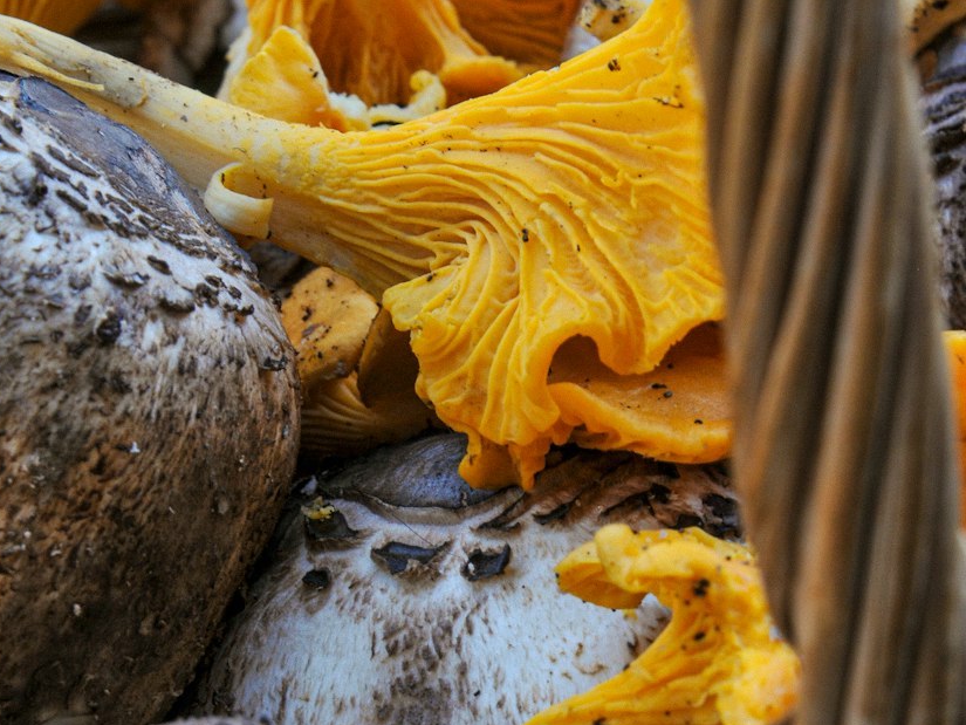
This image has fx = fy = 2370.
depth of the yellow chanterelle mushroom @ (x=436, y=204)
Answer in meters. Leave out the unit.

0.28

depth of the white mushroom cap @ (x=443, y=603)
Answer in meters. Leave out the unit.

0.27

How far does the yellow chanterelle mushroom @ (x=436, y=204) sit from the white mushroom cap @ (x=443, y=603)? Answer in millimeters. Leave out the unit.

47

